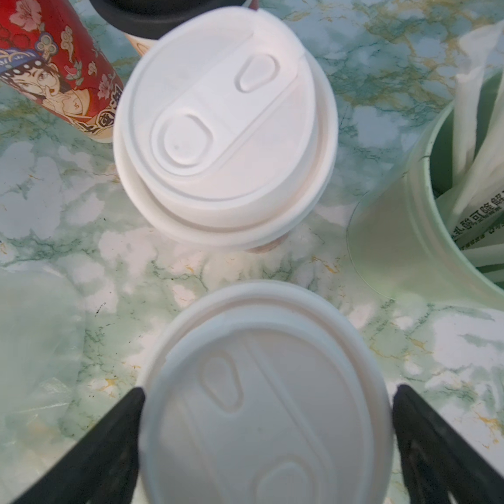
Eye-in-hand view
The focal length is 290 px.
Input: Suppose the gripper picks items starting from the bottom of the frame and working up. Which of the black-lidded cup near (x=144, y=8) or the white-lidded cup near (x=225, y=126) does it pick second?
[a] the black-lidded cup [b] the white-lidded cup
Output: a
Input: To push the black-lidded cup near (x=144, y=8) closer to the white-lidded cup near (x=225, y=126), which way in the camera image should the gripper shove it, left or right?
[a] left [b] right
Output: b
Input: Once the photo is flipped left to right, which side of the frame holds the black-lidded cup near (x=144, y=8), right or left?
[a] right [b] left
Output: a
